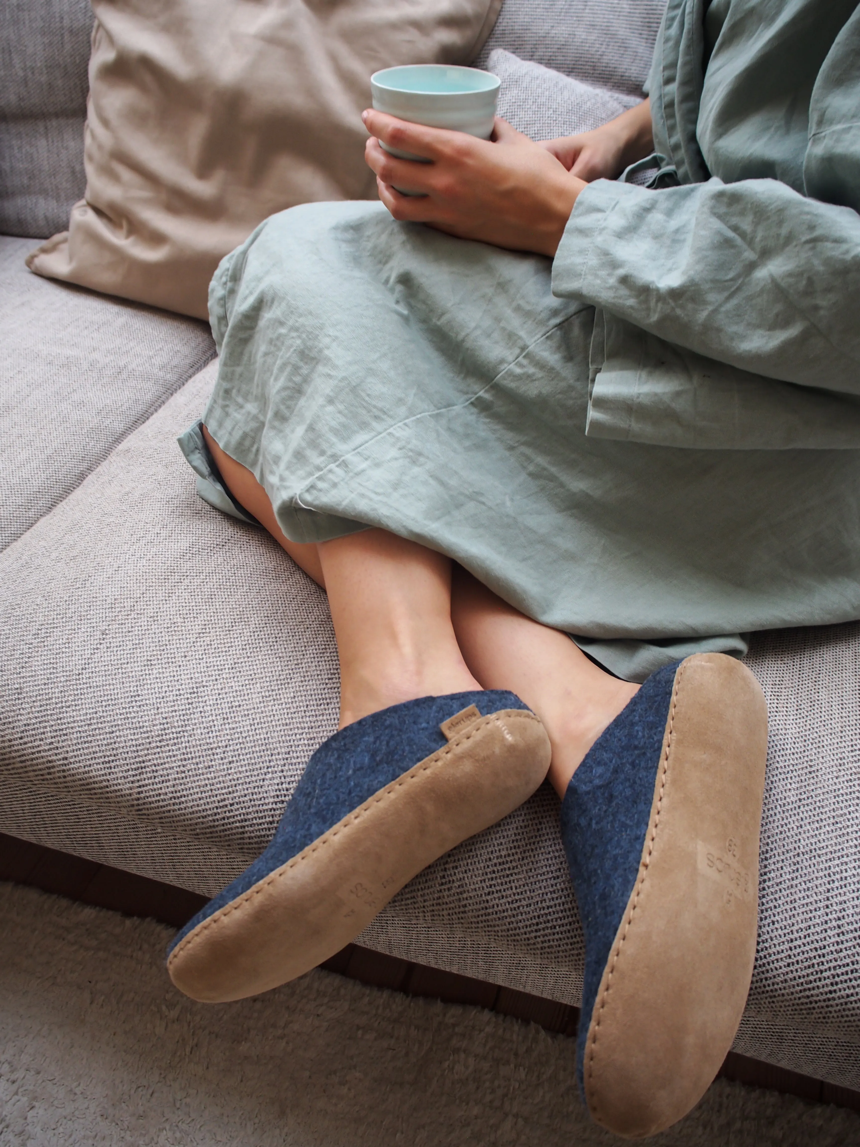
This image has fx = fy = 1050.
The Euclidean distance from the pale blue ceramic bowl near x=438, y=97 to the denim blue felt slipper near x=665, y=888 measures 50.7cm.
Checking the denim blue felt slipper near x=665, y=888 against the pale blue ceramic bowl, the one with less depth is the denim blue felt slipper.
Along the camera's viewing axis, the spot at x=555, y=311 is 68.2cm out.
